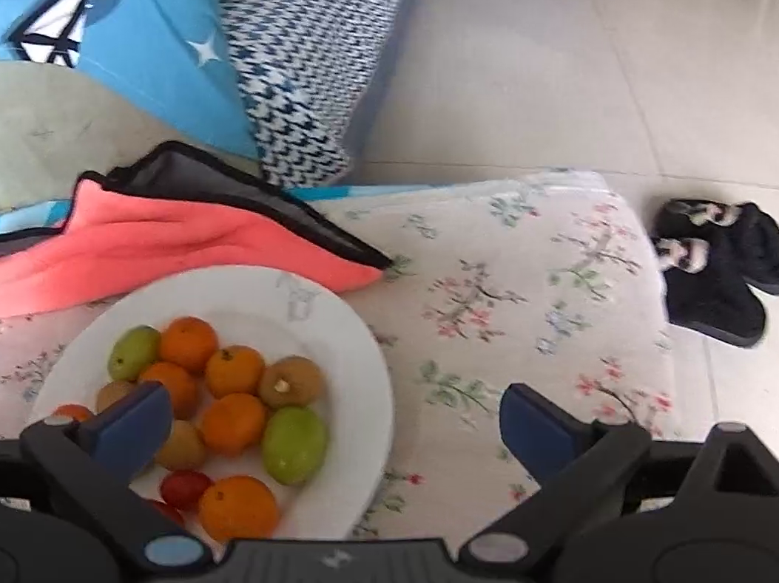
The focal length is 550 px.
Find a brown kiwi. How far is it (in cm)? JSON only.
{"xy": [295, 381], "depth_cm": 24.9}
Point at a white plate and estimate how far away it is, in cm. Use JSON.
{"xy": [282, 315], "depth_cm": 30.2}
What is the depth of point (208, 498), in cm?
21.2
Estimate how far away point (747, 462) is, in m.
0.066
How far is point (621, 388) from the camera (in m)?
0.244
